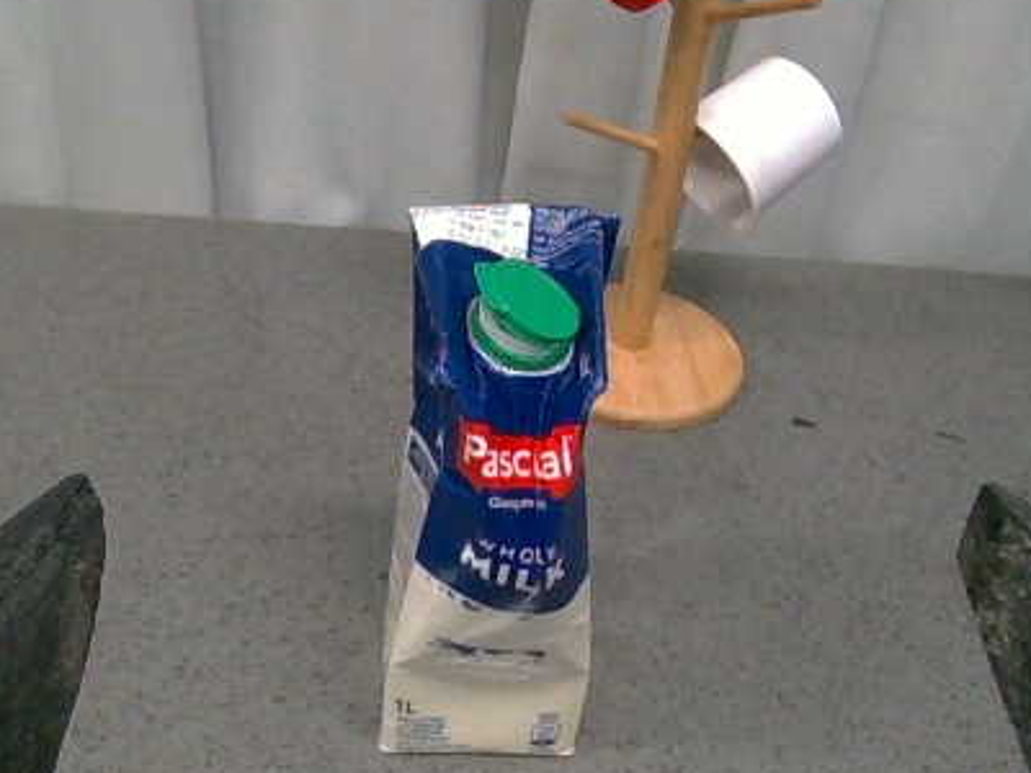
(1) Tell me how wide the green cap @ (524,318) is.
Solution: 3.0 centimetres
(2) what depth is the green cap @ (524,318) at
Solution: 28.6 centimetres
